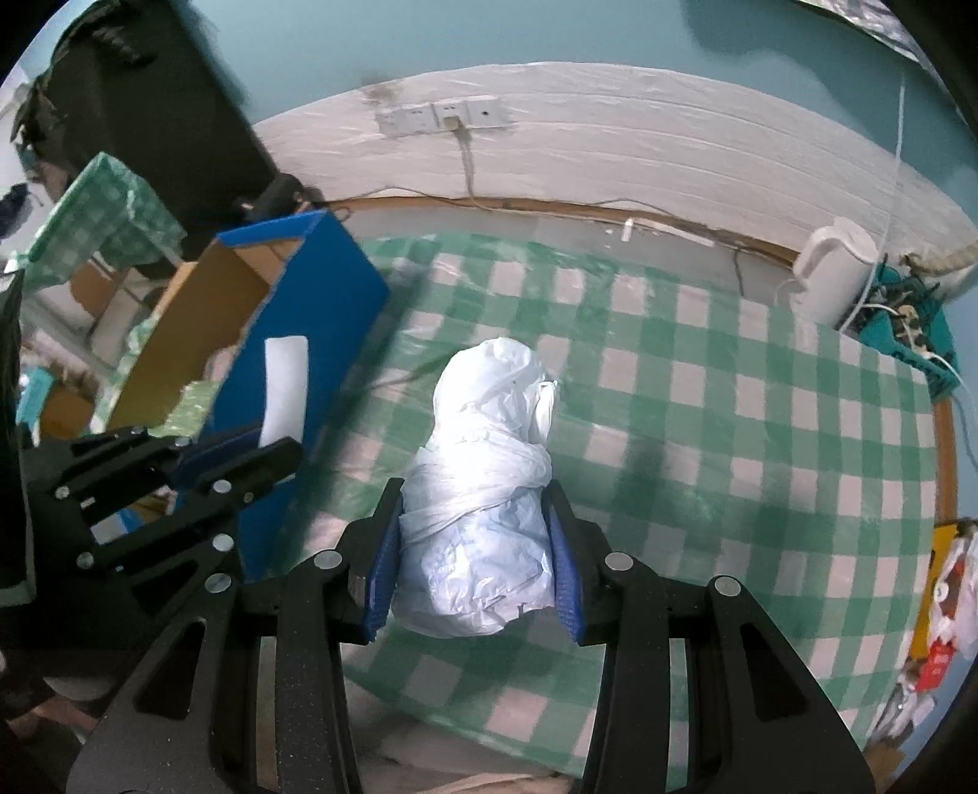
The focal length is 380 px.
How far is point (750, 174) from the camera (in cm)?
53.3
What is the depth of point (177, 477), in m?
0.113
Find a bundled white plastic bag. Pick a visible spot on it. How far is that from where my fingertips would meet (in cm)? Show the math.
Where the fingertips would meet: at (475, 499), depth ≈ 12.9 cm
Bundled white plastic bag: at (483, 488), depth ≈ 9.0 cm
Ahead = object depth - fingertip depth = 9.0 - 12.9 = -3.9 cm
Right of the fingertips ≈ 0.1 cm
Down from the fingertips ≈ -1.4 cm
Straight-line distance = sqrt(ahead^2 + right^2 + down^2) = sqrt((-3.9)^2 + 0.1^2 + (-1.4)^2) = 4.1 cm
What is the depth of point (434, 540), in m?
0.088
